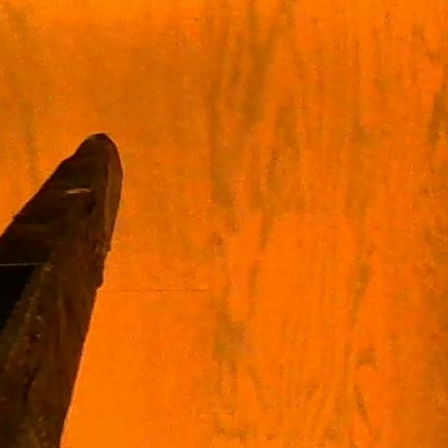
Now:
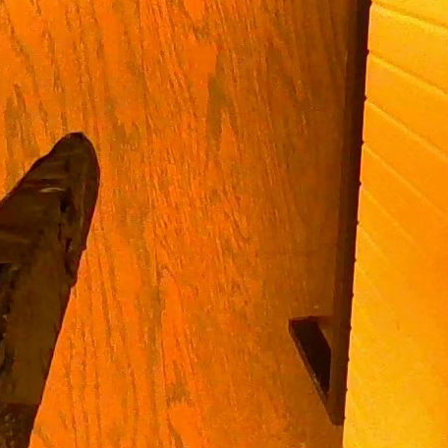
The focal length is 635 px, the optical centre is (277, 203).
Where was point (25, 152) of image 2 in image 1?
[286, 140]
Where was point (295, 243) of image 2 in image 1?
out of view
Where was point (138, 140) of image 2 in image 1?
[372, 140]
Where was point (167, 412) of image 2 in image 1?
[356, 373]
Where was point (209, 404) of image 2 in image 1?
[391, 371]
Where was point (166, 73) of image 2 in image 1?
[402, 88]
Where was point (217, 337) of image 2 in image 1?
[407, 313]
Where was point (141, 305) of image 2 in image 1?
[352, 277]
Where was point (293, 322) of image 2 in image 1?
out of view
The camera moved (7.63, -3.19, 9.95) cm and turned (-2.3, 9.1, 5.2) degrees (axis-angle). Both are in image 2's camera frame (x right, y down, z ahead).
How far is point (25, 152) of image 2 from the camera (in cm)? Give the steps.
In image 1: (286, 140)
Lens distortion: small
Without the rotation = (286, 140) rotated by (2.3, -9.1, -5.2) degrees = (177, 117)
Disparity in x = 177 − 25 = 152 px
Pixels from centre = 177 − 277 = -100 px
Depth = (focal length × move right − pixels from centre × move ahead) / disparity = (635 × 7.63 − (-100) × 9.95) / 152 = (4845.05 − (-995)) / 152 = 5840.05 / 152 = 38.4 cm
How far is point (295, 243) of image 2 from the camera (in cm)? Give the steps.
In image 1: out of view, so can't triangulate
Estimated depth ≈ 45.7 cm
